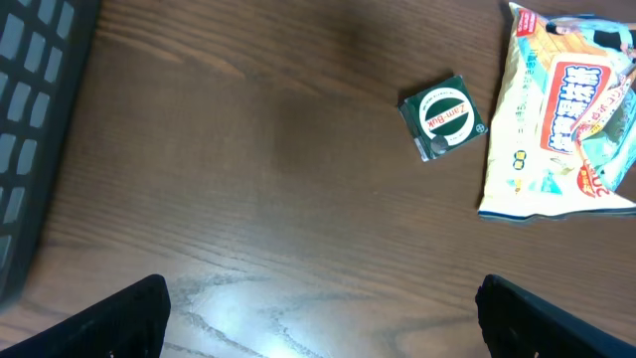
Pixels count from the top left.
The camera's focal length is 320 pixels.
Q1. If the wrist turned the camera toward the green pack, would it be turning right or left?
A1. right

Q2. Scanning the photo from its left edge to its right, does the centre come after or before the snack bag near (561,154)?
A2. before

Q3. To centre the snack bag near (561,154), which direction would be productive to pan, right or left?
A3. right

